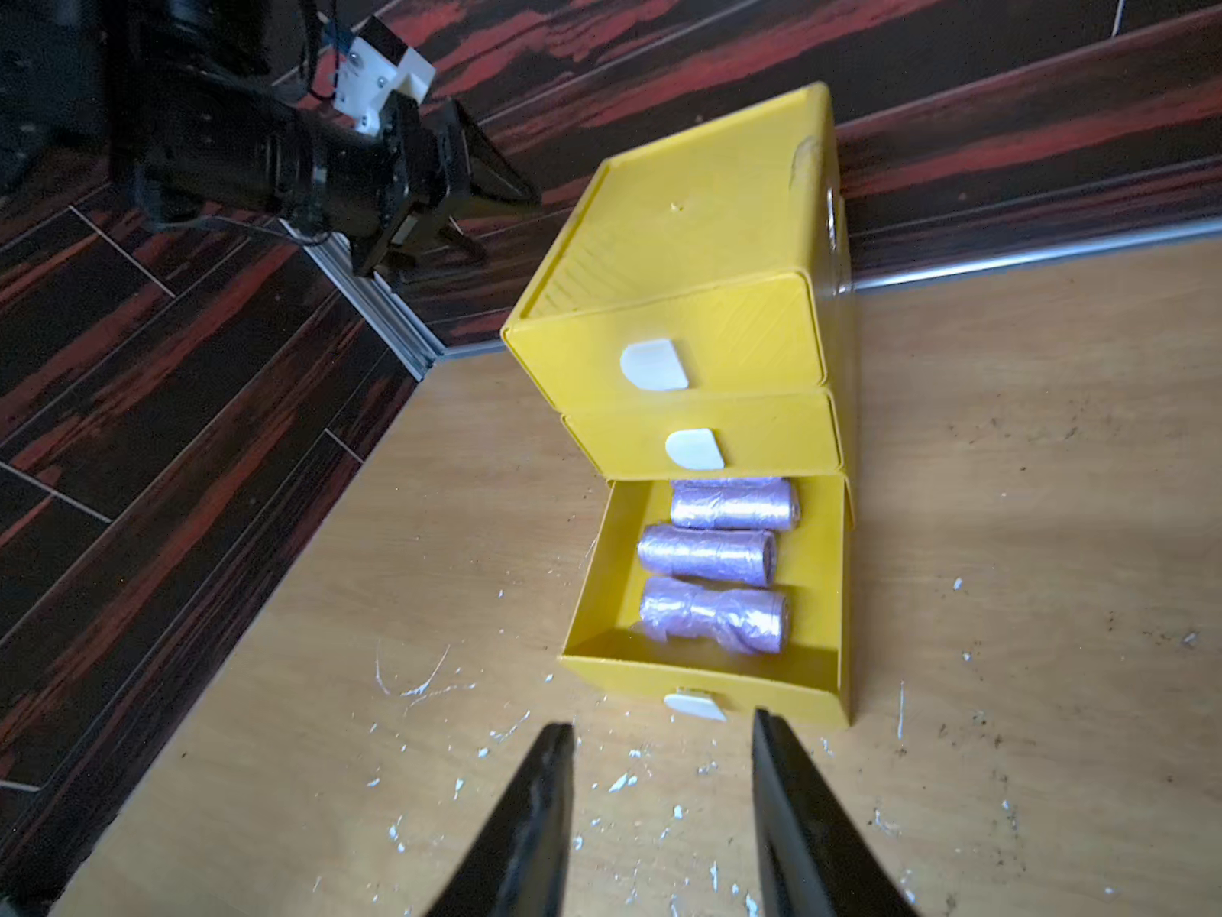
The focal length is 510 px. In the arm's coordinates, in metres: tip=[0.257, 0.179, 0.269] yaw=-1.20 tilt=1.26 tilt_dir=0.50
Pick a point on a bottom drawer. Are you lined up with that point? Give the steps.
Bottom drawer: at (699, 676)
Spot straight below the gripper: (843, 906)
Gap right in the picture: about -0.050 m
Gap up in the picture: about 0.095 m
Picture right, in the arm's axes = (cos(yaw), sin(yaw)) = (cos(-1.20), sin(-1.20)) = (0.362, -0.932)
Picture up, in the arm's axes = (-sin(yaw), cos(yaw)) = (0.932, 0.362)
Move = gap right * picture right + gap up * picture up = -0.050 * (0.362, -0.932) + 0.095 * (0.932, 0.362) = (0.070, 0.081) m
Target = tip + move = (0.257, 0.179) + (0.070, 0.081) = (0.327, 0.260) m
Distance to move = sqrt(0.070^2 + 0.081^2) = 0.107 m
Lined up (within 0.02 m)? 0.107 >= 0.02, so no
